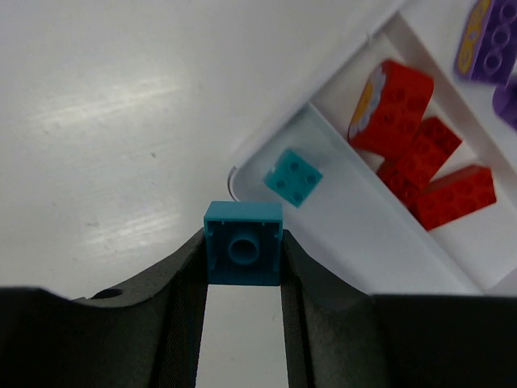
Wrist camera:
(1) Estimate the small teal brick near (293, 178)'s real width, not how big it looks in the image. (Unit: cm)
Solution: 3.3 cm.
